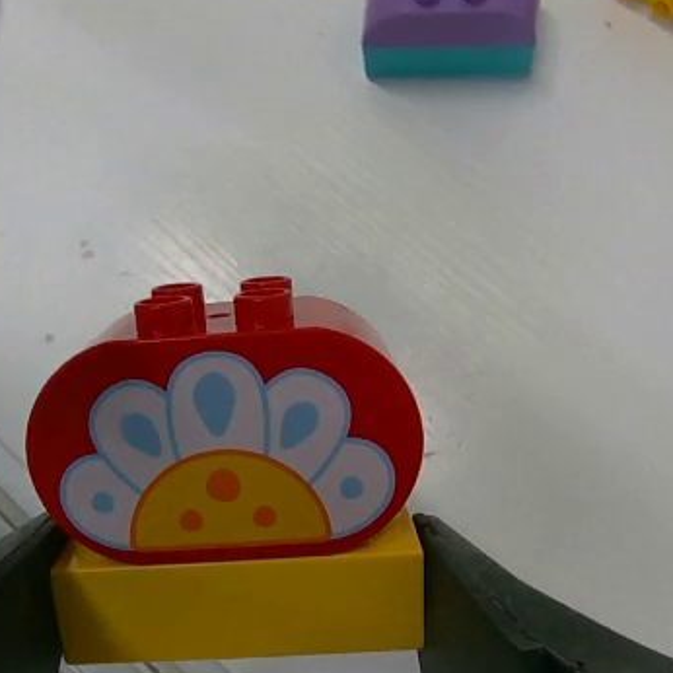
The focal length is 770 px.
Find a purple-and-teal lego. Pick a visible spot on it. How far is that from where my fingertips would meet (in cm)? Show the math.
Where the fingertips would meet: at (240, 532), depth ~ 14.9 cm
Purple-and-teal lego: at (432, 22), depth ~ 26.8 cm
Forward = object depth - fingertip depth = 26.8 - 14.9 = 11.9 cm
Right of the fingertips ~ 6.3 cm
Down from the fingertips ~ -16.5 cm
Distance = sqrt(forward**2 + right**2 + down**2) = sqrt(11.9**2 + 6.3**2 + (-16.5)**2) = 21.3 cm
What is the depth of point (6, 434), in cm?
31.5
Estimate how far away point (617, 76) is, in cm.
28.5
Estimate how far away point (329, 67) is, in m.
0.309
